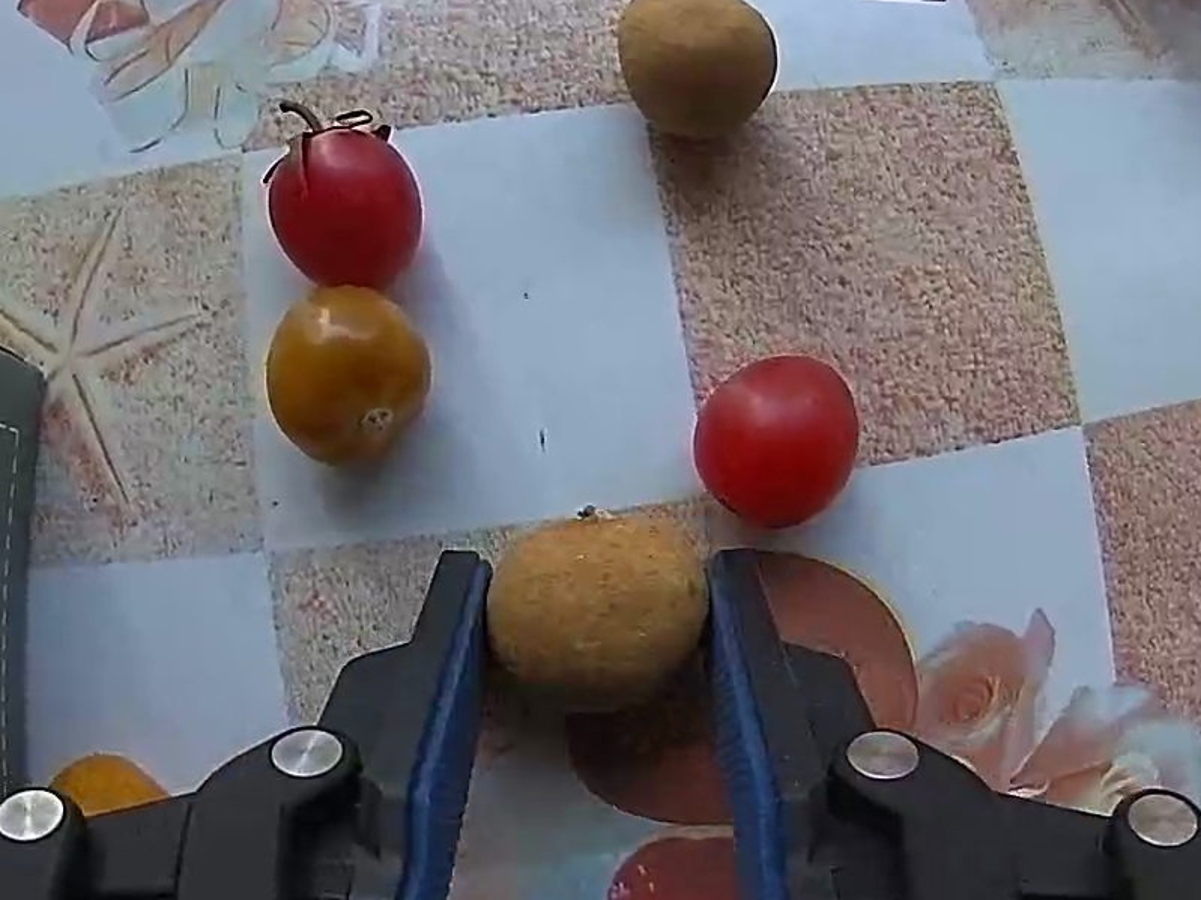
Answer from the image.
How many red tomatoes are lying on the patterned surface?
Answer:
Two red tomatoes
I'm curious how wide the brown longan seen at 598,615 is. [centimetres]
Answer:
2.7 cm
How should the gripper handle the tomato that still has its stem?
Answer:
Hold it gently, because squeezing too hard could split its skin.
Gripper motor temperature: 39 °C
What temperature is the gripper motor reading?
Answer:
The gripper motor is reading 39 °C.
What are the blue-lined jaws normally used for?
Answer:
Gripping and holding objects
